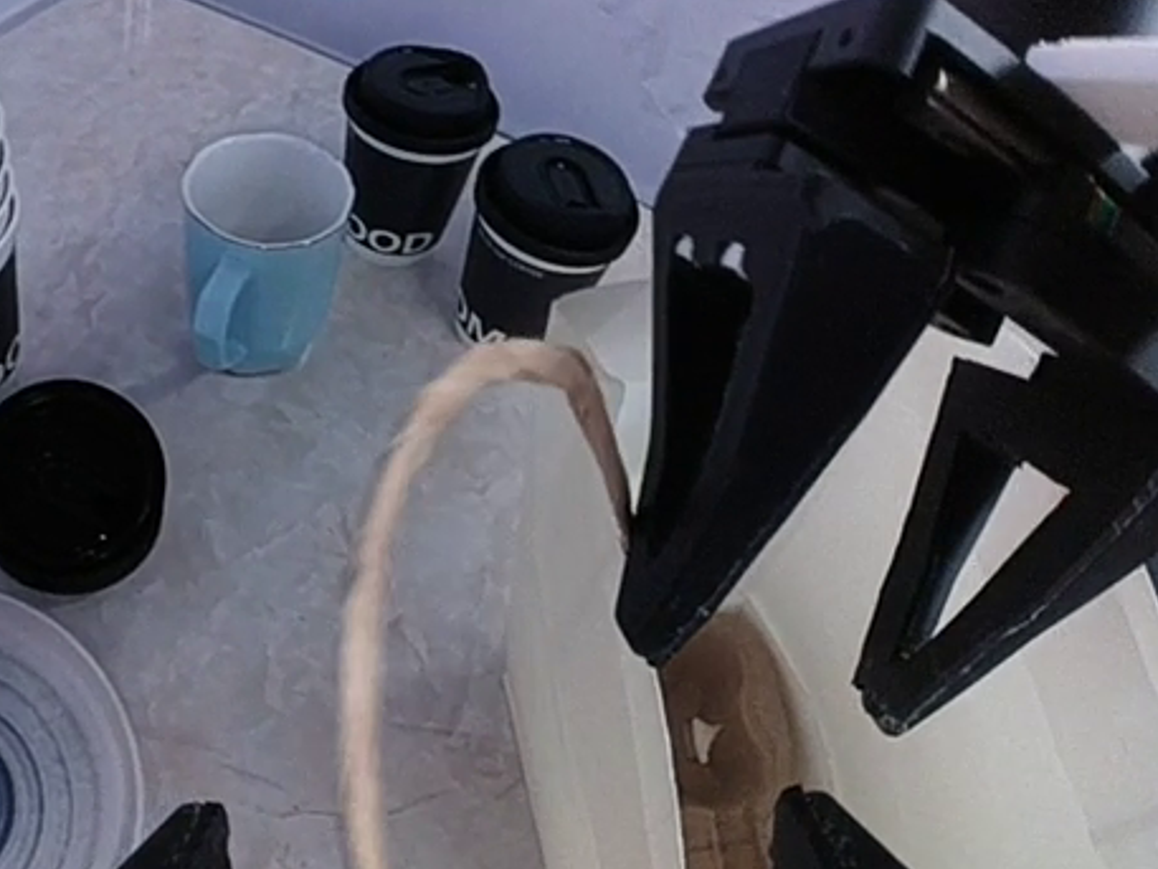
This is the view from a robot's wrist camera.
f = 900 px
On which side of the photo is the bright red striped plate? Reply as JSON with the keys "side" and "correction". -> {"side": "left", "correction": "The plate is not bright red; it is pale grey-blue with darker blue rings."}
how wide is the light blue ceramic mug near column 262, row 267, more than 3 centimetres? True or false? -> true
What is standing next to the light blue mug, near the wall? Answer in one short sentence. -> Two dark cups with lids and white lettering are standing next to the light blue mug.
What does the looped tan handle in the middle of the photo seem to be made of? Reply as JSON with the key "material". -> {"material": "twisted paper or cord"}
